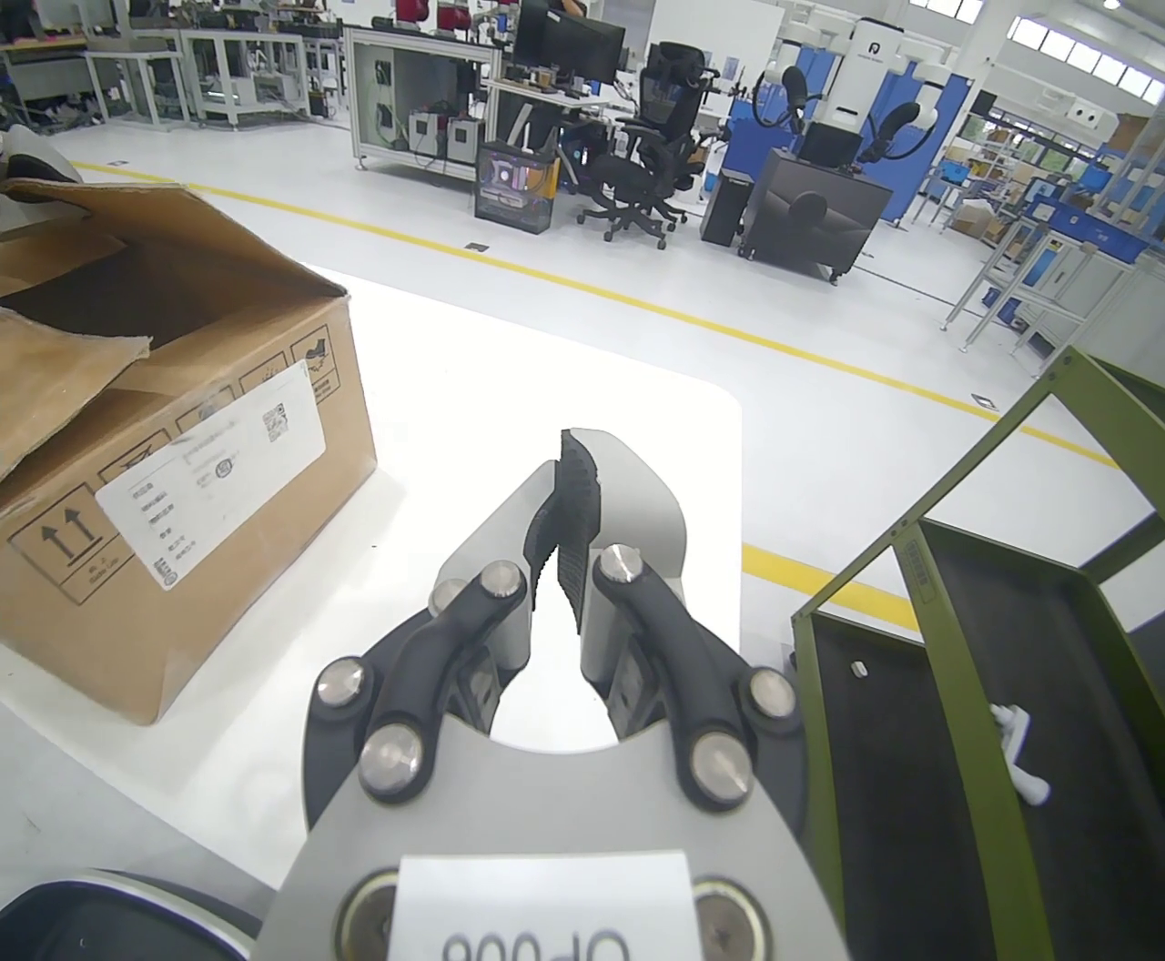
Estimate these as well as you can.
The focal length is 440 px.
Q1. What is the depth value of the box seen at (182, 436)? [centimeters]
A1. 21.2

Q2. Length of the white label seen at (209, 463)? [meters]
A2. 0.129

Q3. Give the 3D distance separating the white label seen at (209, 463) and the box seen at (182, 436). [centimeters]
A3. 2.4

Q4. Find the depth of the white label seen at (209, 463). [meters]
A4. 0.231

